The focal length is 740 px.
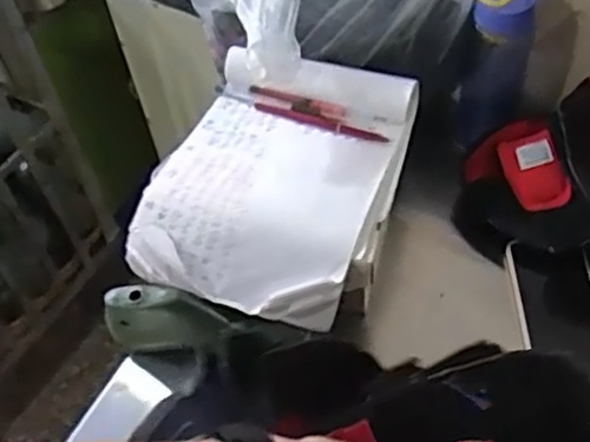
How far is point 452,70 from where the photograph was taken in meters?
0.851

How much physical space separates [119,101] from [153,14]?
21.3 cm

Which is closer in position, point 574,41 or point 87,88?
point 574,41

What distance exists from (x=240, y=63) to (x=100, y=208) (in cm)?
76.2

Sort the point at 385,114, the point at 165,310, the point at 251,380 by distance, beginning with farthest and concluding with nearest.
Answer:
the point at 385,114 → the point at 165,310 → the point at 251,380

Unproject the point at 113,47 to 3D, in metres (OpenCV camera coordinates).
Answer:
(-0.309, -0.298, 1.352)

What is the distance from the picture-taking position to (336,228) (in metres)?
0.655

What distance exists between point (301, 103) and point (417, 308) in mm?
314

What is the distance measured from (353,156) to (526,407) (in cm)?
32.2

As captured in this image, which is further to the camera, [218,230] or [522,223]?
[522,223]

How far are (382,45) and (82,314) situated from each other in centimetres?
111.3

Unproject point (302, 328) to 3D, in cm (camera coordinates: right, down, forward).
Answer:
(0.7, 9.5, 65.0)

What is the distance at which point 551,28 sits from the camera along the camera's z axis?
2.481 feet

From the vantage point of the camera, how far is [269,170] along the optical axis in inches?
27.34

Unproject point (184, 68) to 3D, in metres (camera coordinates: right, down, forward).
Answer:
(-0.192, -0.269, 1.371)

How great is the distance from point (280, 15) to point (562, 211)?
339 mm

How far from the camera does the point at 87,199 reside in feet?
4.725

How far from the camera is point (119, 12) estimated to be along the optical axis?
4.185 feet

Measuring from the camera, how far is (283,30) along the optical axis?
67.5cm

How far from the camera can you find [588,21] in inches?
28.77

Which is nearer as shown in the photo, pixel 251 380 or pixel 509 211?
pixel 251 380

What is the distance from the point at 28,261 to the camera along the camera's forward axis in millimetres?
1354

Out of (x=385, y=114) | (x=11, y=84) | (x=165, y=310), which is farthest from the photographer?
(x=11, y=84)
